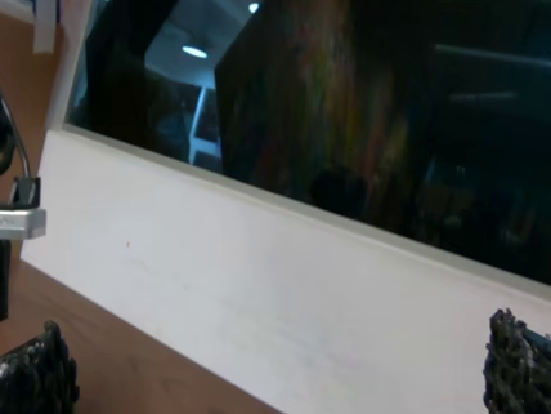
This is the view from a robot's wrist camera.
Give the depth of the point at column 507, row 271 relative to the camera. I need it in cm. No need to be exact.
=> 68 centimeters
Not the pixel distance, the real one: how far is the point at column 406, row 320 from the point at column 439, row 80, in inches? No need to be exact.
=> 16 inches
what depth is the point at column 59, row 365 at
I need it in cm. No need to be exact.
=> 9 centimeters
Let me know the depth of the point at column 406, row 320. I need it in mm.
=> 690 millimeters
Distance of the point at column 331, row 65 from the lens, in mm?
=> 811 millimeters
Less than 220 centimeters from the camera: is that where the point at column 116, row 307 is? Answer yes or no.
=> yes
